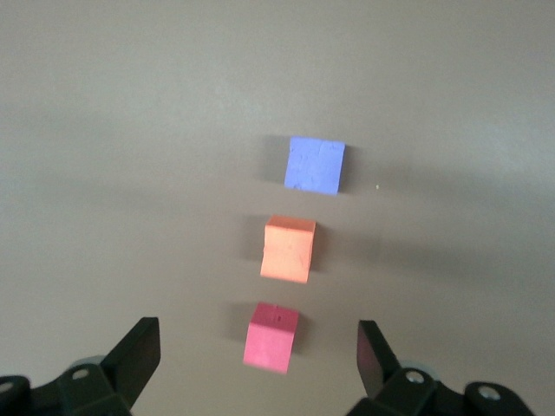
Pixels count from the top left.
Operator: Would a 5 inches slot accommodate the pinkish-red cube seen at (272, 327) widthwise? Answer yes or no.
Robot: Yes.
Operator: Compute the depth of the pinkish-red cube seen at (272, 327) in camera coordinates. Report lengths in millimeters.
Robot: It's about 436 millimeters away.
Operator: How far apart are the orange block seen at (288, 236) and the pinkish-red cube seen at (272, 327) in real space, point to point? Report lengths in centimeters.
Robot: I'd say 12.9 centimeters.
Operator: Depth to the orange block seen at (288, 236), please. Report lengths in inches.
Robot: About 15.6 inches.
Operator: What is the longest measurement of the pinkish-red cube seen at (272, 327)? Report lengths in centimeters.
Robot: Looks like 8.5 centimeters.
